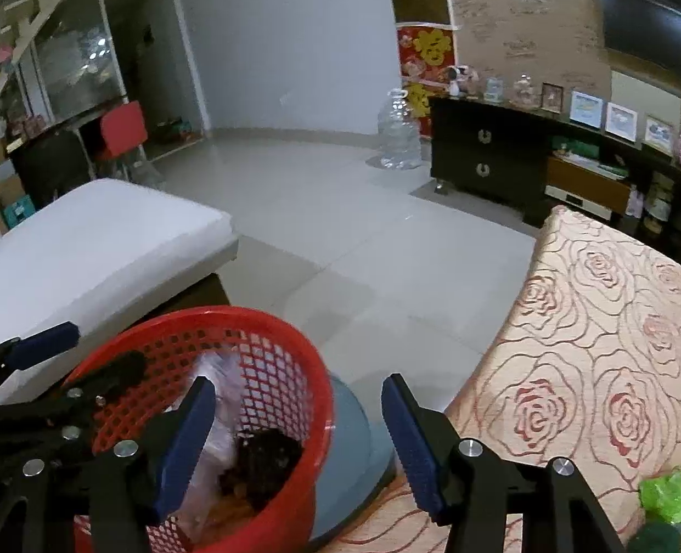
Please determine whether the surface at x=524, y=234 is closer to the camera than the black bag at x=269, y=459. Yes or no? no
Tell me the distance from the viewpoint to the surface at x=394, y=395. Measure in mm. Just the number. 104
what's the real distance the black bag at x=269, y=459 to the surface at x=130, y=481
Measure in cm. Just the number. 18
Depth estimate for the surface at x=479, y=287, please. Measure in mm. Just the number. 954
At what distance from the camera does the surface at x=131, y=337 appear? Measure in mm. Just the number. 236
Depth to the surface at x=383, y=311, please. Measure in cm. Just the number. 91
